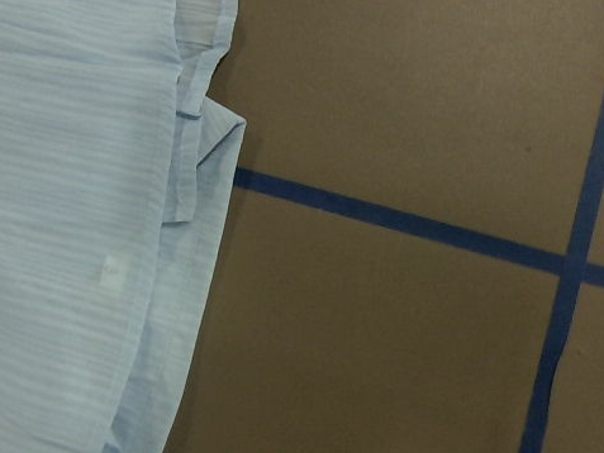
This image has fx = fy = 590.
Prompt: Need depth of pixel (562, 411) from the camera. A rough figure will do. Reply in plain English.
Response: The estimated depth of pixel (562, 411) from the camera is 11 inches.

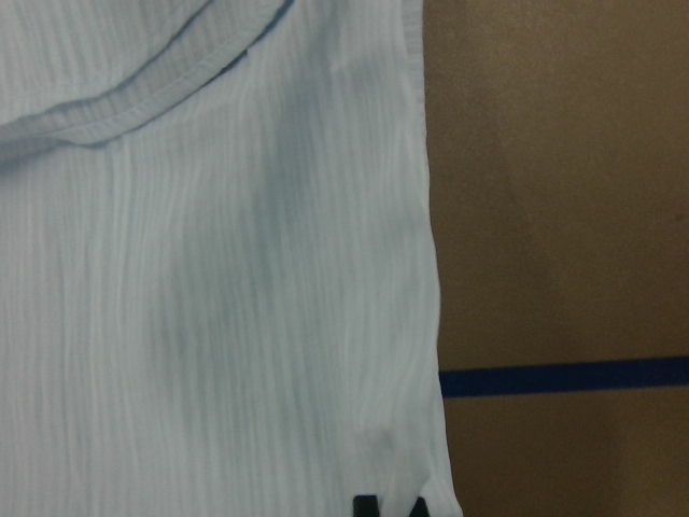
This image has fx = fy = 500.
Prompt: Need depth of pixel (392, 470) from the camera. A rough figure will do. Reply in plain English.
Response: The estimated depth of pixel (392, 470) from the camera is 7 inches.

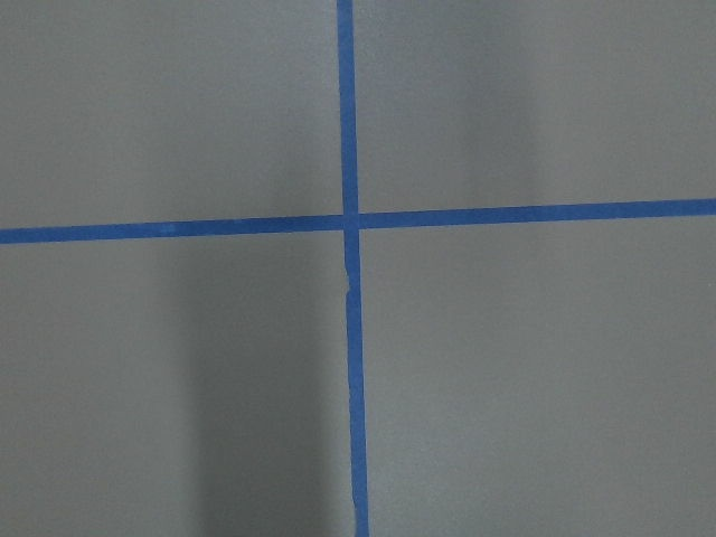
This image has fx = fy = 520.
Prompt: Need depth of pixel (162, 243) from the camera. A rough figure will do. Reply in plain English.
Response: The estimated depth of pixel (162, 243) from the camera is 13 inches.

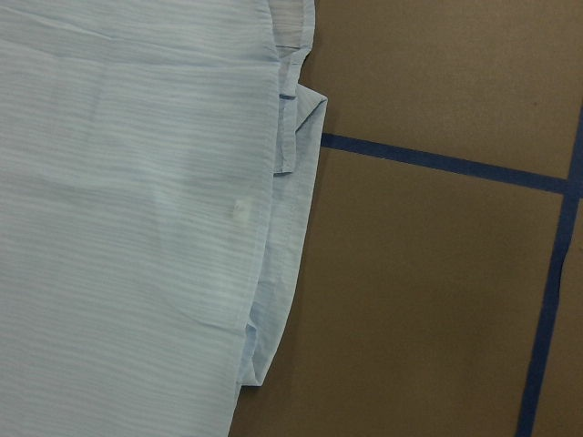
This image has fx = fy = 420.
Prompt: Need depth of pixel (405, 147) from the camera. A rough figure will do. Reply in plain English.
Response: The estimated depth of pixel (405, 147) from the camera is 11 inches.

